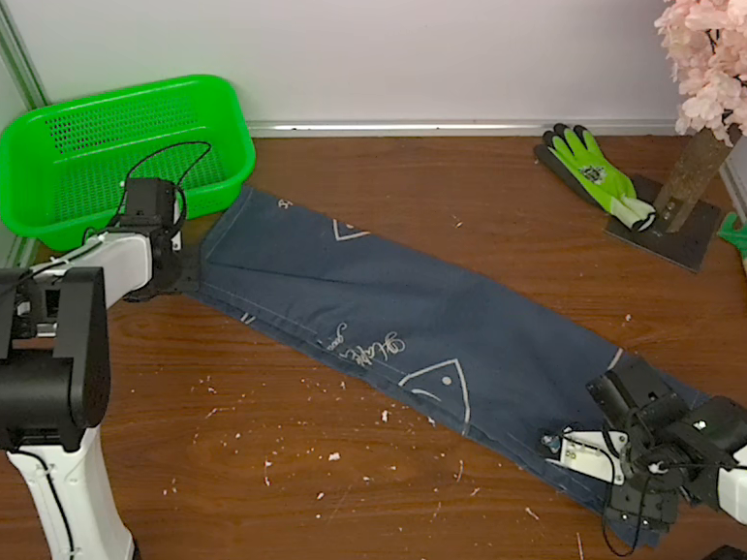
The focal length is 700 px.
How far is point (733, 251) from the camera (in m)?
1.065
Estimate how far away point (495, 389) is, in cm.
91.1
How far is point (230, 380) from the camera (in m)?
0.945
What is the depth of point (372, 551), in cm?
80.6
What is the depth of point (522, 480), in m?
0.856
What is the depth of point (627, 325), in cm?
99.1
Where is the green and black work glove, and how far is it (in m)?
(613, 193), 1.118 m
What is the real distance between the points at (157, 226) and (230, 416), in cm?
27.2
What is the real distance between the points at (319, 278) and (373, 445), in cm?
25.5
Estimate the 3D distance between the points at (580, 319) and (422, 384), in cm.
25.4
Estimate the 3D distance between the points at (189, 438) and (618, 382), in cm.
52.6
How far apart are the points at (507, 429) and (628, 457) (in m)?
0.176
